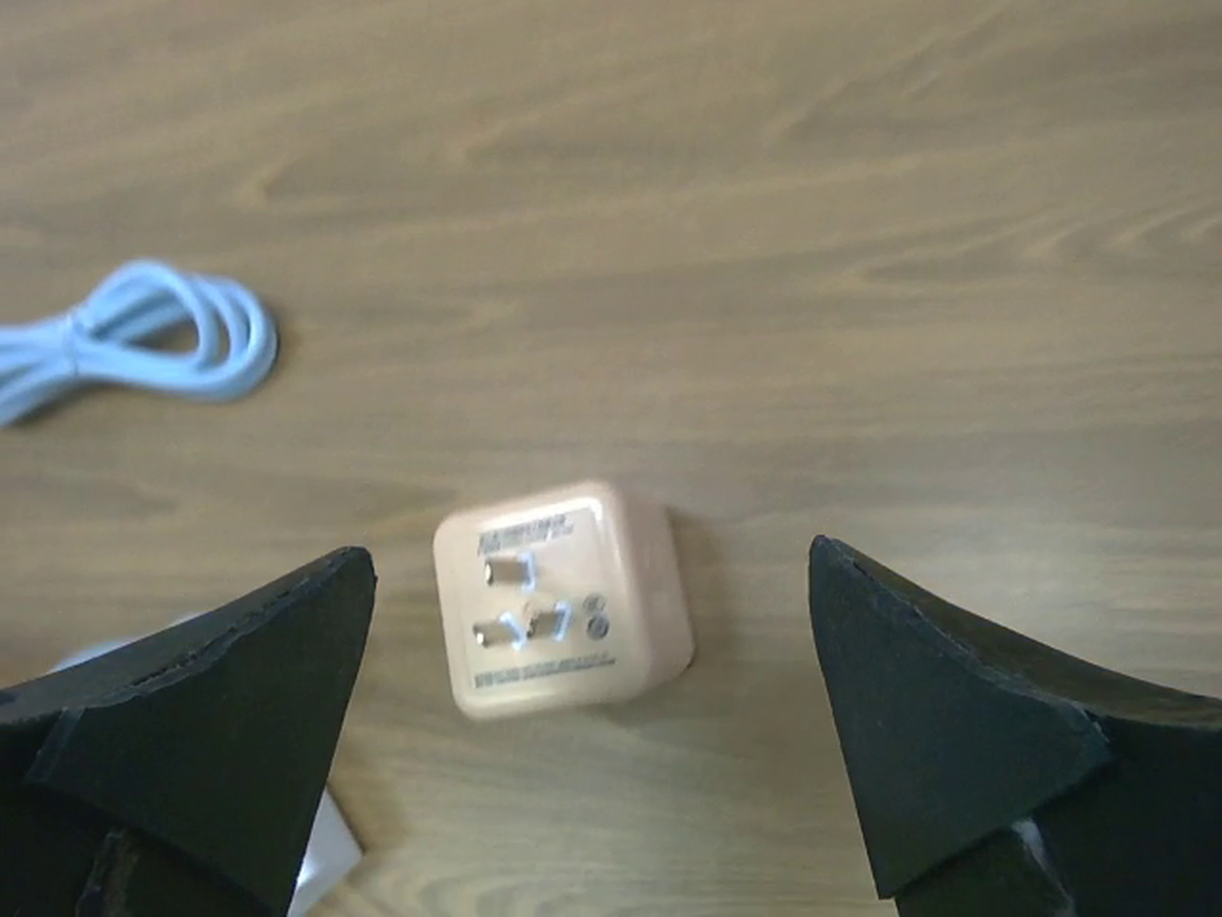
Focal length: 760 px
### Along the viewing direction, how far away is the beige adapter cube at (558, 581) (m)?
0.198

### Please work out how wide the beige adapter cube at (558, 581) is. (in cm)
7.1

